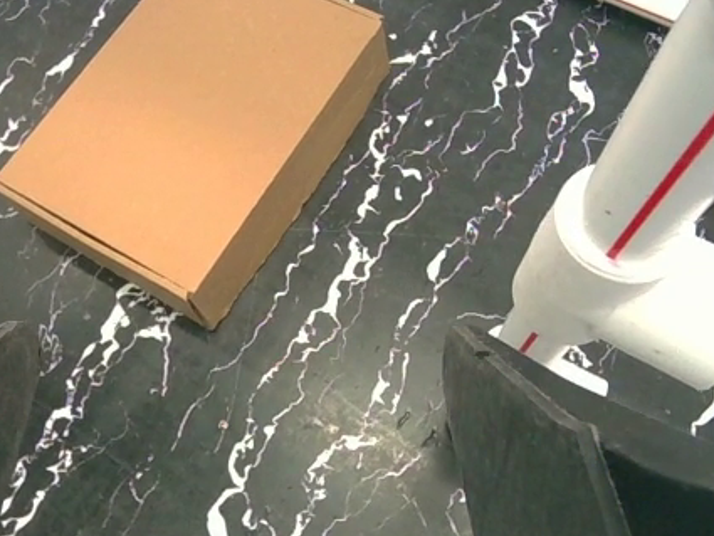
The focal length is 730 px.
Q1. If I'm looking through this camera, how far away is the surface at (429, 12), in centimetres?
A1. 62.7cm

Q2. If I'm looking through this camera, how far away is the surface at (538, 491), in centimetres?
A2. 10.2cm

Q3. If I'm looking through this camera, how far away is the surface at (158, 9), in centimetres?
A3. 55.8cm

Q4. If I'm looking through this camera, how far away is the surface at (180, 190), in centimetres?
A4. 49.5cm

